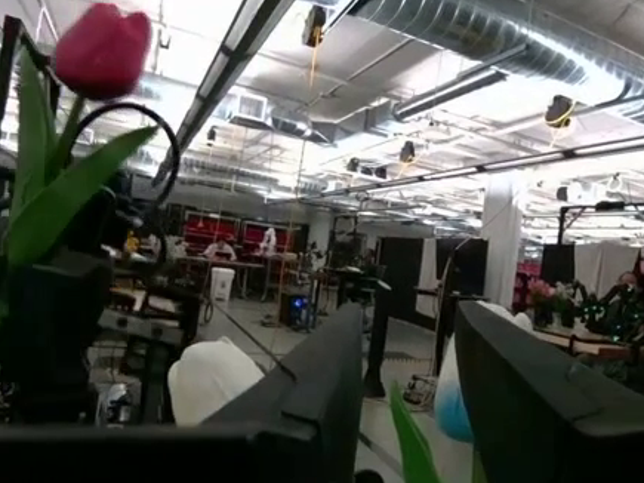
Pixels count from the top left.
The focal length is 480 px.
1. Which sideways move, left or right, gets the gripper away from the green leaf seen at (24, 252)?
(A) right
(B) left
A
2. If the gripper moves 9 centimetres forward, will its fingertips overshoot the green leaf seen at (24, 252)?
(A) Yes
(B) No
B
